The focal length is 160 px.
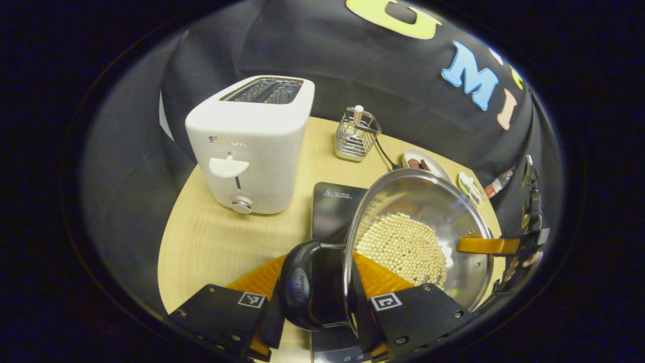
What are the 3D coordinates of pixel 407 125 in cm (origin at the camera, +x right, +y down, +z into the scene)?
(33.1, -26.1, 52.4)

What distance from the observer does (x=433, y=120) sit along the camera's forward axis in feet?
1.613

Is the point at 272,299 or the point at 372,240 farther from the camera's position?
the point at 372,240

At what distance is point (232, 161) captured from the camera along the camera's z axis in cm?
14.0

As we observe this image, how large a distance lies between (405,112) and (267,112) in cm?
55.0

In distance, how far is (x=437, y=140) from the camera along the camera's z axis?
22.54 inches

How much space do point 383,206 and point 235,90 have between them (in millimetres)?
263

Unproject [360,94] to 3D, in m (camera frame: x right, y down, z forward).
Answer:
(0.125, -0.336, 0.439)

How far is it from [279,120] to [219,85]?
0.505 meters

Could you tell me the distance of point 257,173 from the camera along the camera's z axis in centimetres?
15.8

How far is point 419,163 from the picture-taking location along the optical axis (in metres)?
0.431

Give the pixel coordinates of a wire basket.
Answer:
(356, 134)

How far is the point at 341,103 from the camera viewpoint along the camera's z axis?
1.543ft

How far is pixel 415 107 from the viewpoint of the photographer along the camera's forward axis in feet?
1.496

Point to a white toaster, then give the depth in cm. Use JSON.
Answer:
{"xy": [246, 146], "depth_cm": 12.6}

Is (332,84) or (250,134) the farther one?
(332,84)

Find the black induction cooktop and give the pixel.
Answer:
(332,206)

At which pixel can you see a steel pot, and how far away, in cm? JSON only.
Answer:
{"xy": [428, 201], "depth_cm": 20.8}

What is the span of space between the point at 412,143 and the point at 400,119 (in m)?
0.152

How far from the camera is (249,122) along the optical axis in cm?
11.4
